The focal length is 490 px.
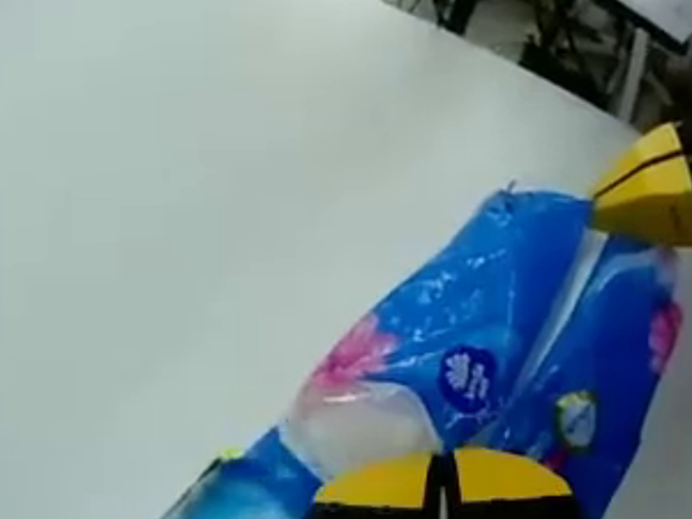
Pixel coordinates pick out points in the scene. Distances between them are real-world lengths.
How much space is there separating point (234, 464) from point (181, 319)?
0.316 feet

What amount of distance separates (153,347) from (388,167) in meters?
0.19

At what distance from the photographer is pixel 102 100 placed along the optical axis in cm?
34.4

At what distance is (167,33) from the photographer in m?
0.41

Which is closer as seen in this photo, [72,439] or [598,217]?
[598,217]

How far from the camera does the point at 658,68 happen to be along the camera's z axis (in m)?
1.63

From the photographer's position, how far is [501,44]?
195.4cm

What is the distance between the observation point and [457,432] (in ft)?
0.37

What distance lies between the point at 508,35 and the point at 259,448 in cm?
228.3

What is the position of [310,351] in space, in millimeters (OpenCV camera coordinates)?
(-19, 47, 246)

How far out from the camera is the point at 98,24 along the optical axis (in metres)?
0.41

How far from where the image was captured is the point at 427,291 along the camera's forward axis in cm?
13.2

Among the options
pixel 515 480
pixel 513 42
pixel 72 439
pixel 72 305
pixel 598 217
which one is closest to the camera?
pixel 515 480

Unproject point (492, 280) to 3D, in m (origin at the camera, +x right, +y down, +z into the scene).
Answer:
(0.040, 0.006, 0.130)

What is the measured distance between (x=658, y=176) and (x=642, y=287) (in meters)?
0.04

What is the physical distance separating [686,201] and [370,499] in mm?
129

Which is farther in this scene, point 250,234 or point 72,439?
point 250,234

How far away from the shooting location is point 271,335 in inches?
9.81

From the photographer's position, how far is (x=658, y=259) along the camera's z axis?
0.468 feet

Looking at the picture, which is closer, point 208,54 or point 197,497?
point 197,497

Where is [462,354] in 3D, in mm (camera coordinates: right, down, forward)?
(29, 24, 118)

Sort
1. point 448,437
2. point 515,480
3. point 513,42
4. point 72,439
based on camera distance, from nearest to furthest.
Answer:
1. point 515,480
2. point 448,437
3. point 72,439
4. point 513,42
